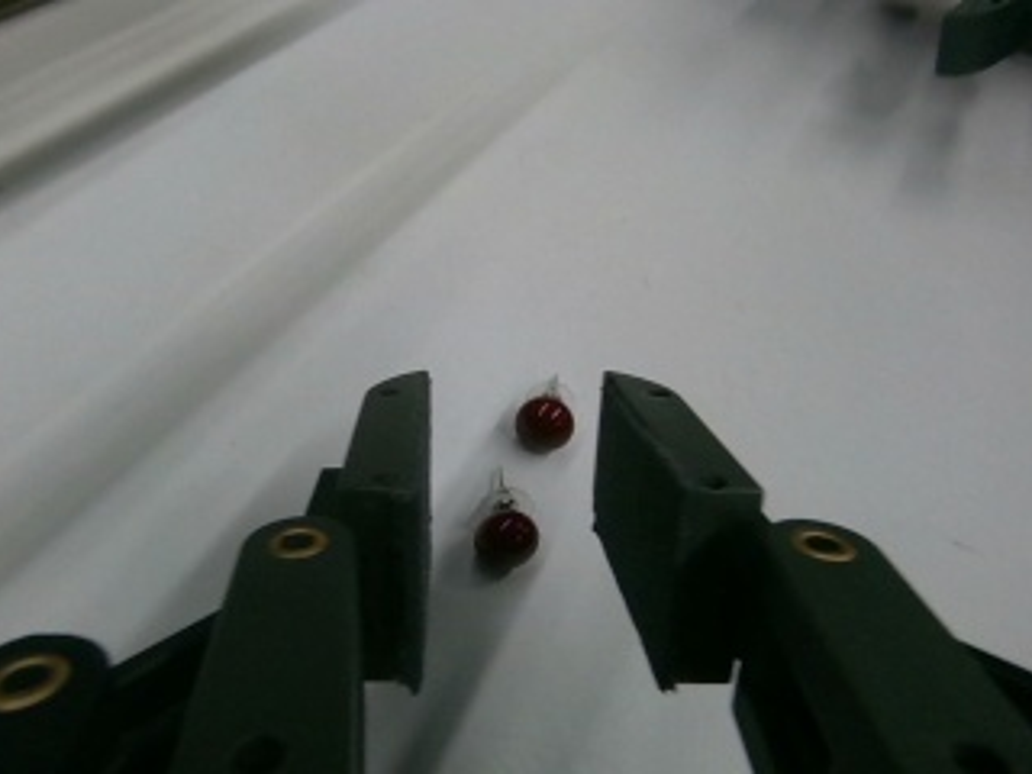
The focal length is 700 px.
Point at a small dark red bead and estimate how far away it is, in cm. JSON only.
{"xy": [507, 536], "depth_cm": 12.4}
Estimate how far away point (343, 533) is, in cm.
6.8
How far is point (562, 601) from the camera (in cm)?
12.7
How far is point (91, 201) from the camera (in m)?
0.159
